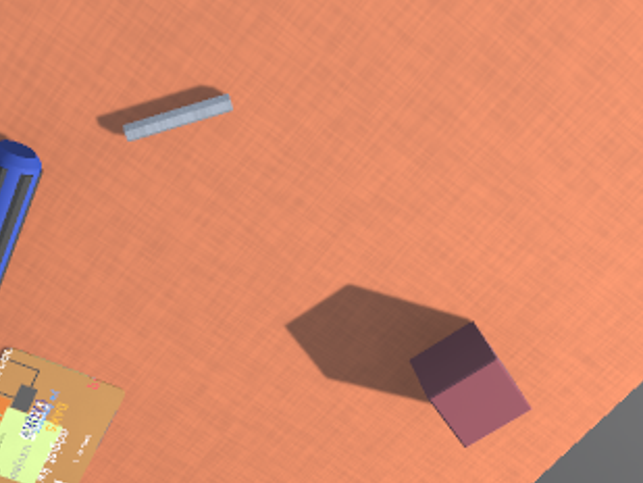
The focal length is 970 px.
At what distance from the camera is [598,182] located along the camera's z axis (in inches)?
15.68

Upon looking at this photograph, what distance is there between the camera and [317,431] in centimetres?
42.6

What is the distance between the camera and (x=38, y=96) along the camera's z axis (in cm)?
34.5

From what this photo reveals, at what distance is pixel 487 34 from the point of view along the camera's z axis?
0.366 metres

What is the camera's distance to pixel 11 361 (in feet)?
1.265

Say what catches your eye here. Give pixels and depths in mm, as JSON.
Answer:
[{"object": "card", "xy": [30, 442], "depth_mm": 403}, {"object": "block", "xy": [469, 386], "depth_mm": 391}]

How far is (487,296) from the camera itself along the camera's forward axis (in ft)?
1.350
